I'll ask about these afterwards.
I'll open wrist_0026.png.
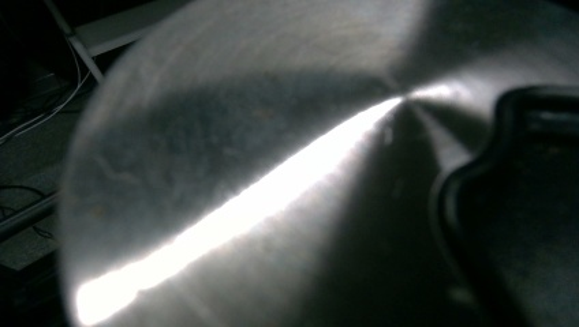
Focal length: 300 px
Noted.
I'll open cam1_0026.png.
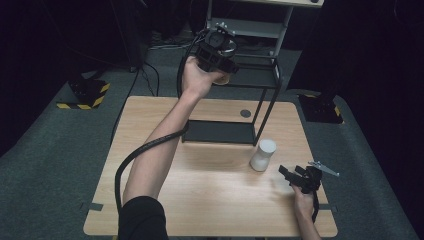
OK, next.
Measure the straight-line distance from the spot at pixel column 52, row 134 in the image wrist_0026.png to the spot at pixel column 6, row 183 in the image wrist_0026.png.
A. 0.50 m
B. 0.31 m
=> B
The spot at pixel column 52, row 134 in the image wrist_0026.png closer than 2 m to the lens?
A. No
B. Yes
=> B
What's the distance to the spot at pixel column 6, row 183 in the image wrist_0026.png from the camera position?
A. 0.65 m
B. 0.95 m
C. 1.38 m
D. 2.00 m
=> C
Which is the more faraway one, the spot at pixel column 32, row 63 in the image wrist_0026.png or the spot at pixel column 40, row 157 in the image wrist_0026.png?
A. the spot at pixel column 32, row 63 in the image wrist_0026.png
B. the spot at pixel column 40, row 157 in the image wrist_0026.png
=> A
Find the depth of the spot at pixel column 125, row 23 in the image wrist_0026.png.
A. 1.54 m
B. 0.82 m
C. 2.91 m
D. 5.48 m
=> A
